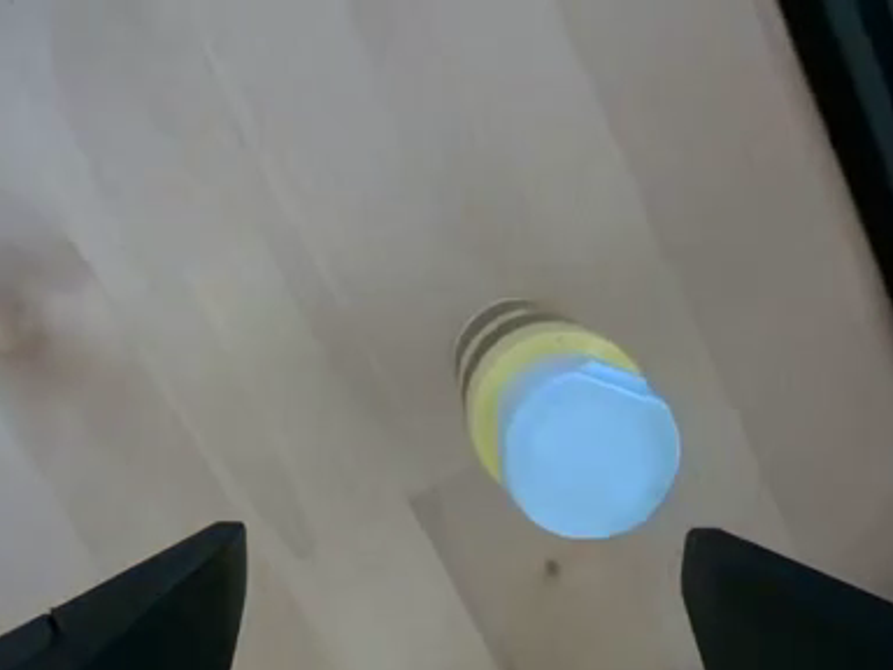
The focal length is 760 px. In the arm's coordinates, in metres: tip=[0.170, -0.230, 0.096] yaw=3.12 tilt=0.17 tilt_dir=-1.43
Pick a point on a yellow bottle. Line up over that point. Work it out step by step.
Yellow bottle: at (570, 436)
Spot straight below the gripper: (440, 425)
Gap right in the picture ≈ 0.017 m
Gap up in the picture ≈ 0.016 m
Picture right, in the arm's axes = (cos(yaw), sin(yaw)) = (cos(3.12), sin(3.12)) = (-1.000, 0.022)
Picture up, in the arm's axes = (-sin(yaw), cos(yaw)) = (-0.022, -1.000)
Move = gap right * picture right + gap up * picture up = 0.017 * (-1.000, 0.022) + 0.016 * (-0.022, -1.000) = (-0.017, -0.016) m
Goal = tip + move = (0.170, -0.230) + (-0.017, -0.016) = (0.153, -0.246) m
Distance to move = sqrt((-0.017)^2 + (-0.016)^2) = 0.023 m
Lined up before the move (within 0.02 m)? 0.023 >= 0.02, so no
